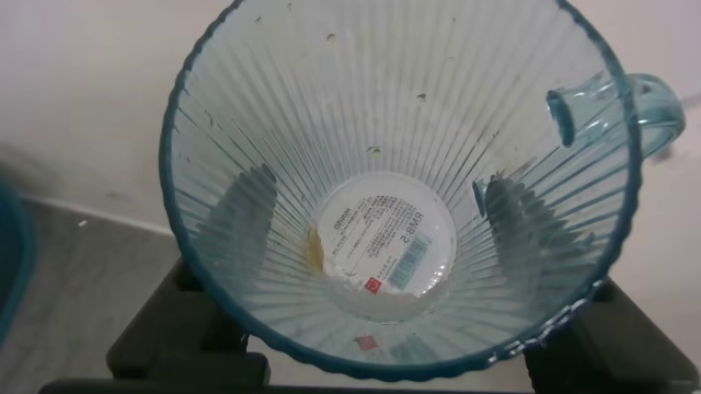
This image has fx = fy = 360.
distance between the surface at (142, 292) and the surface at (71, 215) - 3.5 inches
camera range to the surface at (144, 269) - 12.5 inches
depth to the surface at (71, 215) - 11.8 inches
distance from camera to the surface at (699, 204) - 11.7 inches
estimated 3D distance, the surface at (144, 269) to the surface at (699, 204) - 19.1 inches
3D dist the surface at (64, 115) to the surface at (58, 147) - 1.1 inches
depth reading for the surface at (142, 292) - 12.2 inches
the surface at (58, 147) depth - 11.1 inches
